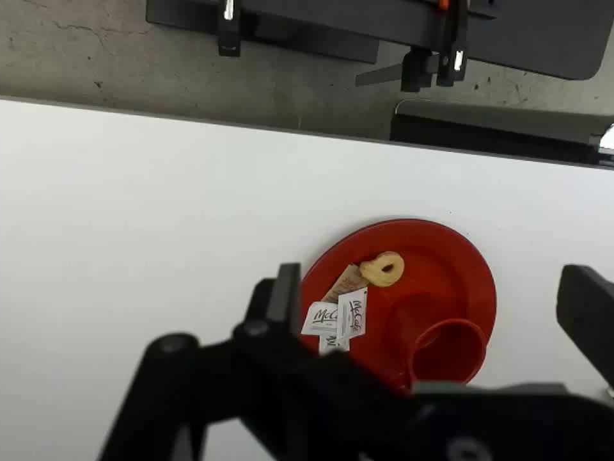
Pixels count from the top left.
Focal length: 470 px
1. Quick one: the point at (41, 182) or the point at (507, 278), which is farther out from the camera?
a: the point at (507, 278) b: the point at (41, 182)
a
2. Depth estimate for the point at (440, 219), please.
a: 21.2 inches b: 12.4 inches
a
3. Estimate the distance between the camera and the point at (113, 46).
a: 51.8 inches b: 24.3 inches c: 5.3 inches d: 11.4 inches
a
4. What is the depth value of the point at (189, 196)?
a: 19.3 inches b: 12.0 inches
a
5. What's the length of the vector from the point at (92, 141) to the point at (113, 46)?
a: 9.4 inches b: 19.3 inches c: 39.4 inches d: 4.6 inches
c
